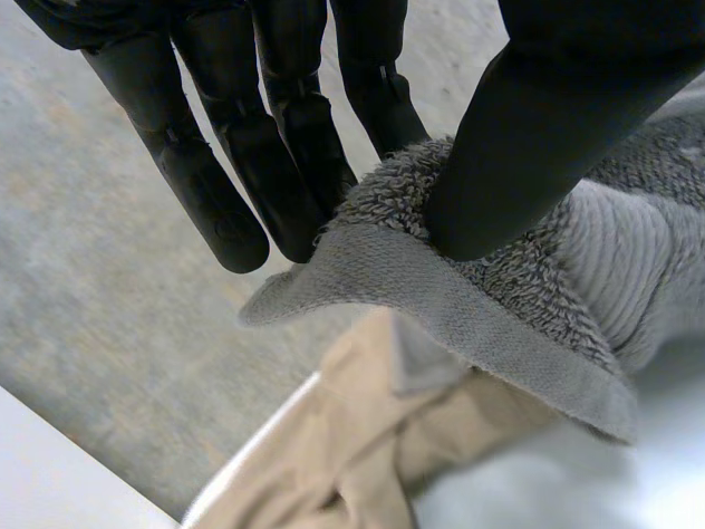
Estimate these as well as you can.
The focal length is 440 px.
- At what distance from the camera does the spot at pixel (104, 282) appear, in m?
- About 0.537m.
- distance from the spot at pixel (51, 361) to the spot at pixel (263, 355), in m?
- About 0.254m.
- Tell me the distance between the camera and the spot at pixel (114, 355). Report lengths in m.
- About 0.544m.
